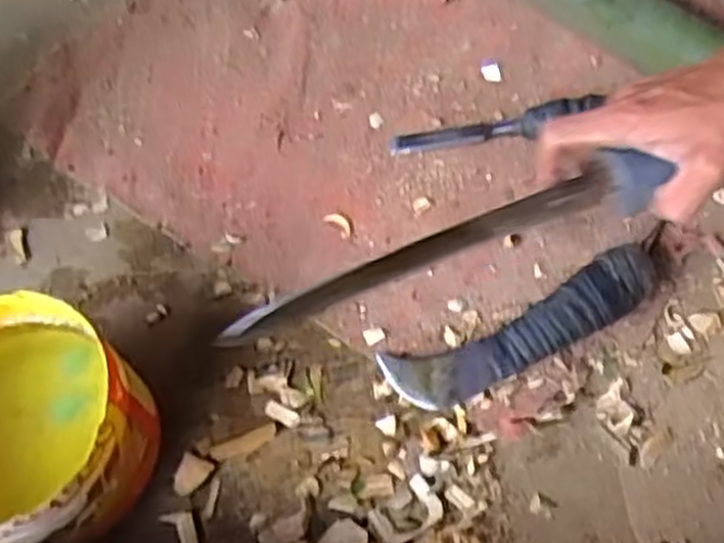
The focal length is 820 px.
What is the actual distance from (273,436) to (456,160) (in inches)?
10.41

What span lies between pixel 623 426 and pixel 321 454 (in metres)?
0.21

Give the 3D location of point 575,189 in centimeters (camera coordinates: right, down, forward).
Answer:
(11.7, -4.4, 43.4)

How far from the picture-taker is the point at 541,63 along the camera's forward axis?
0.72 meters

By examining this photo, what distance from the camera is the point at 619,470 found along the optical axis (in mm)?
548

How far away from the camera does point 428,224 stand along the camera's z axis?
26.17 inches

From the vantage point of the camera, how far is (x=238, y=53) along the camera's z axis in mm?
782

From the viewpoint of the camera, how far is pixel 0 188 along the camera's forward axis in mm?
750

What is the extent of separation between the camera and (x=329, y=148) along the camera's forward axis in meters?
0.71

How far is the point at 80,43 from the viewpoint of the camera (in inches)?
32.11

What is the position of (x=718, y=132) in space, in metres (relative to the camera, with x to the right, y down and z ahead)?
(0.173, -0.067, 0.376)

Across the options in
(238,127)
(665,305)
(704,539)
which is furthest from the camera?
(238,127)

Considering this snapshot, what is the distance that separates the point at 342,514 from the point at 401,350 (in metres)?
0.12

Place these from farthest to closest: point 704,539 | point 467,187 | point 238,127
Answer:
point 238,127
point 467,187
point 704,539

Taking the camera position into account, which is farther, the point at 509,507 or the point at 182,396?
the point at 182,396

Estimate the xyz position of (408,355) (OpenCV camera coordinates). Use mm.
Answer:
(37, 62, 611)

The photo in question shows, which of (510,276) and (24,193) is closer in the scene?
(510,276)

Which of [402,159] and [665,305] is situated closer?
[665,305]

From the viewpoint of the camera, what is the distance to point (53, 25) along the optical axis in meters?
0.85

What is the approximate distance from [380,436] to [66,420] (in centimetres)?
21.8

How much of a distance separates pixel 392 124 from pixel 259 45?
16.8cm

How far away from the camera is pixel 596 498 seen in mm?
544

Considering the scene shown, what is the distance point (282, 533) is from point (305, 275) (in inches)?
7.69
